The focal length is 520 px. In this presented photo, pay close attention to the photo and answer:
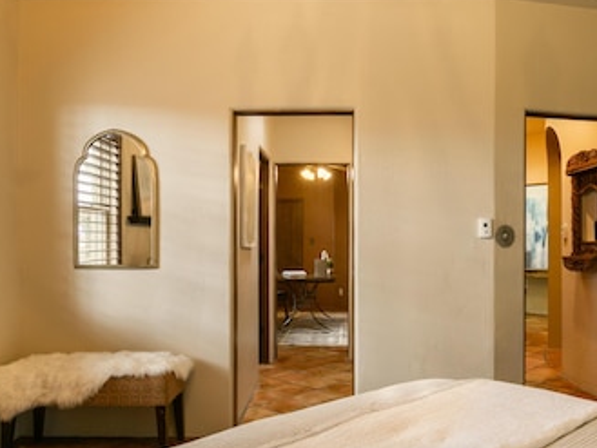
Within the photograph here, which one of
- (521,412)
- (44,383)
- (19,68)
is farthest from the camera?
(19,68)

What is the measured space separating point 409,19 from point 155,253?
78.9 inches

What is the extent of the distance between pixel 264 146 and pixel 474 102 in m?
2.30

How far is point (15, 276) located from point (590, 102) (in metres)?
3.53

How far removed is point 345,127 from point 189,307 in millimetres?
3099

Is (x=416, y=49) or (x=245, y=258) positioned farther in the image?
(x=245, y=258)

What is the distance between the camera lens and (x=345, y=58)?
3.07 m

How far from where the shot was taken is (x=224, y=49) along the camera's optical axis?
3.12 metres

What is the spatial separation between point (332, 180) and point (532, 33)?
5.81m

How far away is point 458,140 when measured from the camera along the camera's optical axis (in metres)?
3.00

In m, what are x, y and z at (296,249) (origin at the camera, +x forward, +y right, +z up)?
(8.80, -0.01, -0.44)

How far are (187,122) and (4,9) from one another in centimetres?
115

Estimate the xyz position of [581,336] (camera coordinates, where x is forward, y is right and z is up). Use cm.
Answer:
(383, 217, -86)

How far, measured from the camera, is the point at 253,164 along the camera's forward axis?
164 inches

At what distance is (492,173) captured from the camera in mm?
2952

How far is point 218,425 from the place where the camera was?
3.05 meters

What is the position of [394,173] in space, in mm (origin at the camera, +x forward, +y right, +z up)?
(3027, 567, 293)

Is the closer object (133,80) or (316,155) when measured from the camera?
(133,80)

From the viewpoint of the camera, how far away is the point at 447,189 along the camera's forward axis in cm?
300

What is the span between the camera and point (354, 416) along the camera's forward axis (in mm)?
1416

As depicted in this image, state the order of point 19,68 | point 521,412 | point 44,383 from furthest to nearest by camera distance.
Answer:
1. point 19,68
2. point 44,383
3. point 521,412

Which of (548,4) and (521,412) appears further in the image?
(548,4)

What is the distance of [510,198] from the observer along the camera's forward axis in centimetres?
298
